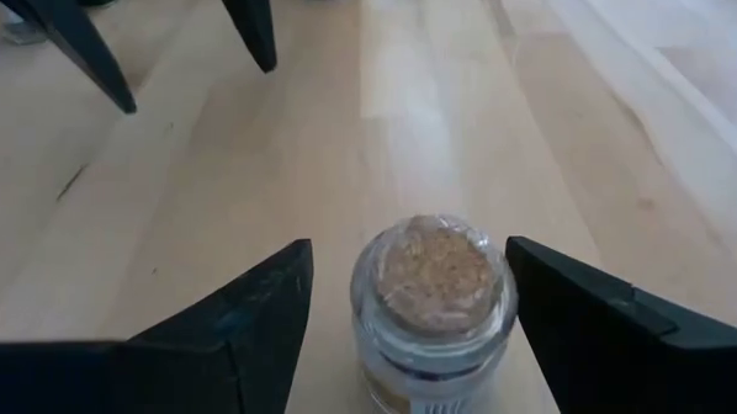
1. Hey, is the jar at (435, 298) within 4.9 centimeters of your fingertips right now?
yes
